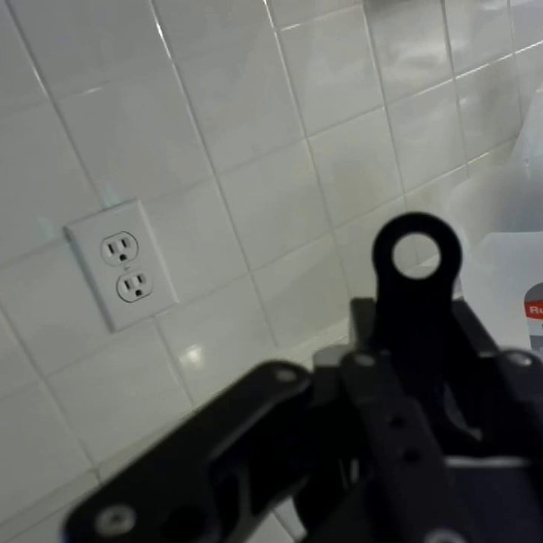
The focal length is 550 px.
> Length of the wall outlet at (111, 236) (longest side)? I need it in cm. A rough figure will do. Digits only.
11
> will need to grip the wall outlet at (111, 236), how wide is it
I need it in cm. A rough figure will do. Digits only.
7
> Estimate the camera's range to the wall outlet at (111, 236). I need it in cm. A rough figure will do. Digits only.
51
